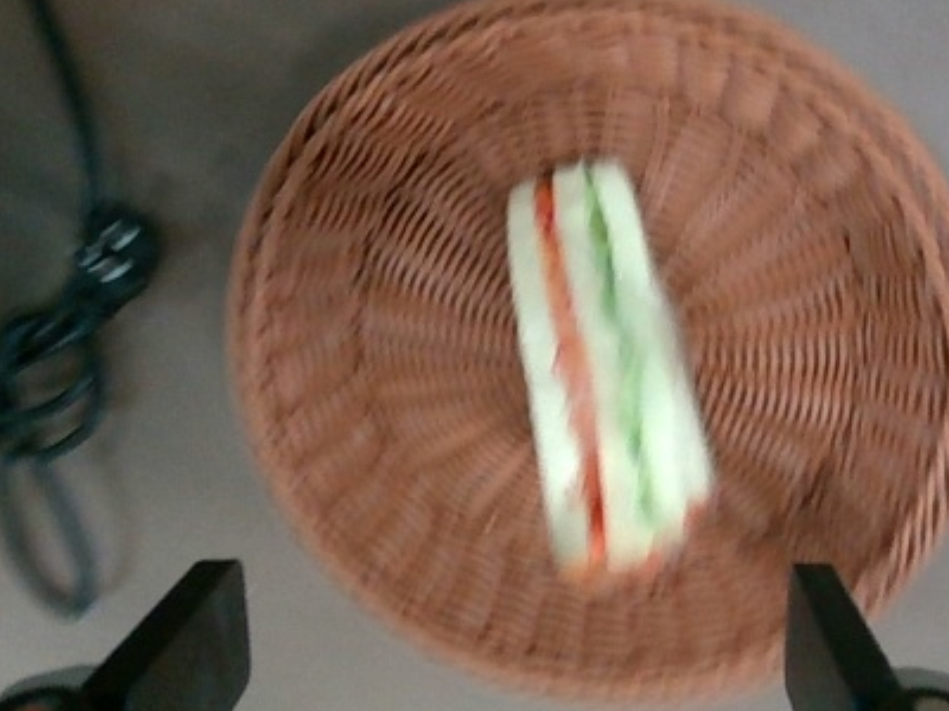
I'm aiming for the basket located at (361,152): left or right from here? left
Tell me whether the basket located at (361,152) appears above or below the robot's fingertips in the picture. above
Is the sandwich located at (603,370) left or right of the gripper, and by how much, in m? right: 0.017 m
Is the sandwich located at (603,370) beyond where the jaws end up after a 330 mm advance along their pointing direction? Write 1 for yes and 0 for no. 0
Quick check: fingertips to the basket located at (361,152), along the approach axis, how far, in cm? 20.8 cm
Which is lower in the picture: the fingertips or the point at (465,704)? the point at (465,704)
